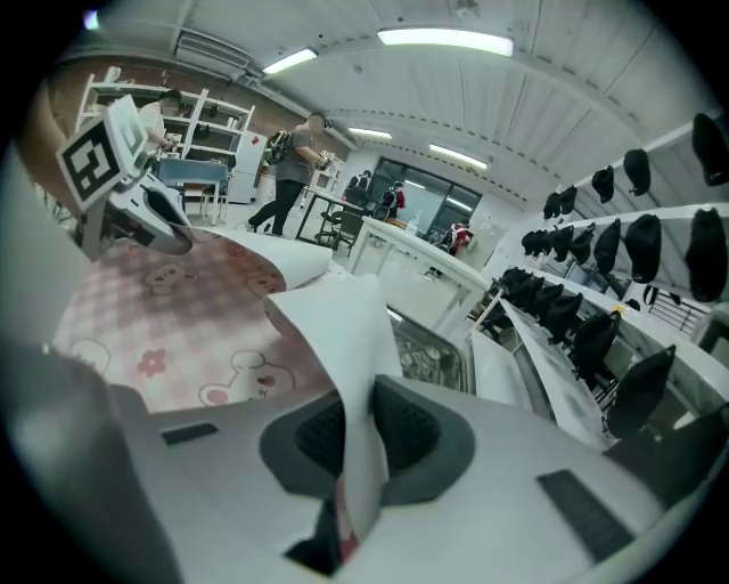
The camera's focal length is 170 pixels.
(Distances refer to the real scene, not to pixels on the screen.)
How much is the distance from point (336, 222) to point (517, 340)?
About 8.8 ft
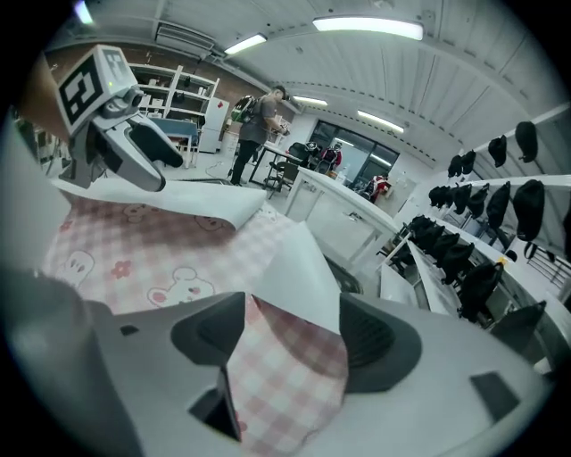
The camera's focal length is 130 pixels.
How much is the distance from point (267, 211) to point (245, 250)?
About 0.6 ft
